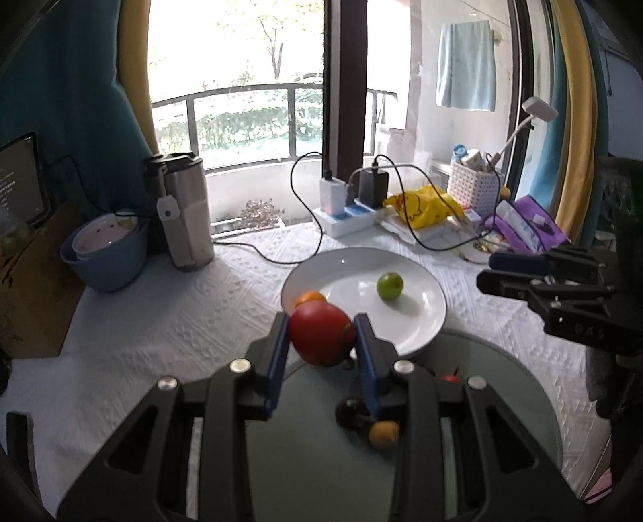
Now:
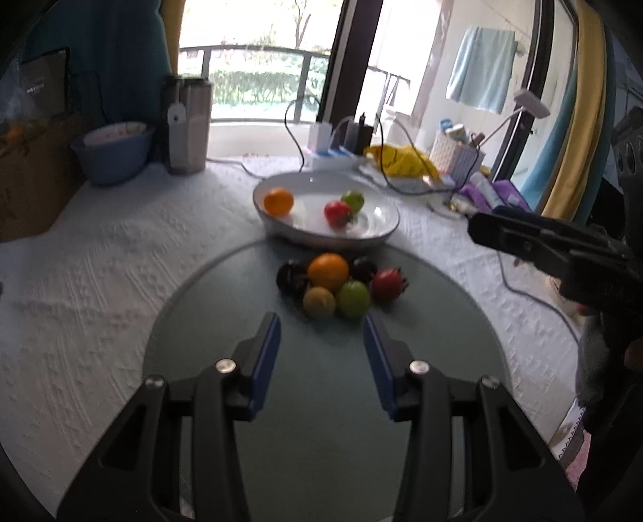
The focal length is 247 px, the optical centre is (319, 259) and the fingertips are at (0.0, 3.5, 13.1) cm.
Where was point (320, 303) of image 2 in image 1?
[389, 440]
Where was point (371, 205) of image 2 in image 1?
[414, 289]
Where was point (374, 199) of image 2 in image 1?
[412, 275]
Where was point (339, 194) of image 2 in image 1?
[373, 274]
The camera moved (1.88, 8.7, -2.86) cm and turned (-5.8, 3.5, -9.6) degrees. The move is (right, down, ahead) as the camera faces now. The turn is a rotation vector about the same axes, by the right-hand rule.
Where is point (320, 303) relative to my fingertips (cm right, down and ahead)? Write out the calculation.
Match in image 1: (389, 440)
Lens distortion: too large to triangulate
Depth by eye ≈ 17.9 cm
Right of the camera = (x - centre x) × depth / focal length = (320 - 319) × 17.9 / 247 = 0.1 cm
Down from the camera = (y - centre y) × depth / focal length = (303 - 259) × 17.9 / 247 = 3.2 cm
From the fingertips = (right, down, depth) - fingertips = (0.1, 3.2, 17.9) - (0.0, 3.5, 13.1) = (0.1, -0.3, 4.8) cm
Between the fingers? no
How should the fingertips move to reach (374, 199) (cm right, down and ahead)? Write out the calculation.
Match in image 1: (412, 275)
Lens distortion: small
Without the rotation = (412, 275) rotated by (5.8, -3.5, 9.6) degrees = (393, 264)
Disparity in y = 264 - 199 = 65 px
Pixels from centre = 264 - 259 = 5 px
Depth = (focal length × move down - pixels from centre × move ahead) / disparity = (247 × 8.7 - 5 × (-2.86)) / 65 = (2148.9 - (-14.3)) / 65 = 2163.2 / 65 = 33.3 cm
Right of the camera ≈ 7.7 cm
Down from the camera ≈ -8.3 cm
From the fingertips = (right, down, depth) - fingertips = (7.7, -8.3, 33.3) - (0.0, 3.5, 13.1) = (7.7, -11.8, 20.2) cm
Between the fingers? no
